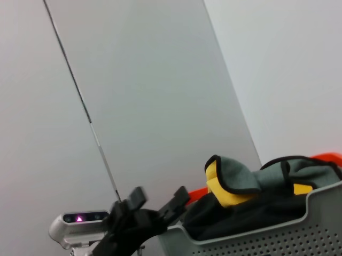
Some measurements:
How far away does the crumpled dark black-grey fabric seen at (235,216) sit from the point where this was shot? Approx. 54 cm
Can you tell how far the fluffy yellow-orange microfibre towel seen at (235,187) is from the camera? Approx. 57 cm
Estimate the distance between the camera and the spot at pixel (228,198). Approx. 57 cm
Which is closest to the camera between the spot at pixel (228,204) and the spot at pixel (259,66)? The spot at pixel (228,204)
From where the camera is, is the spot at pixel (301,147) the more distant one compared to the spot at pixel (226,180)? Yes
